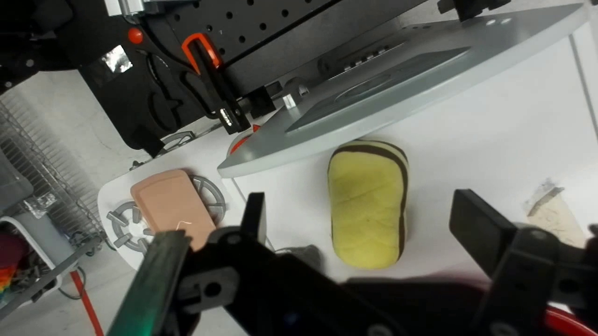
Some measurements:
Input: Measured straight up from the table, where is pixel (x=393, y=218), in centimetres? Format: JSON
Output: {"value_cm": 4.4}
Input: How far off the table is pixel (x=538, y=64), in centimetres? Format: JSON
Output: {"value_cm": 0.0}
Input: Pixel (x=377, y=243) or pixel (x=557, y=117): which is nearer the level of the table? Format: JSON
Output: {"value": "pixel (x=557, y=117)"}
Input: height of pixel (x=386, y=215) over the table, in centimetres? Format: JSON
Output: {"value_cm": 4.8}
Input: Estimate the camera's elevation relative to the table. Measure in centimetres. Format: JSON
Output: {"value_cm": 23.9}
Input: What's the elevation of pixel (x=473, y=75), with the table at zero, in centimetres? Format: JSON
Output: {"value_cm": 4.5}
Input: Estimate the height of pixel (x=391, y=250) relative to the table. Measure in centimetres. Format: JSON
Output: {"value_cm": 4.4}
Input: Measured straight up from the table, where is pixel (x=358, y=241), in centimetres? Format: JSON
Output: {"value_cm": 4.9}
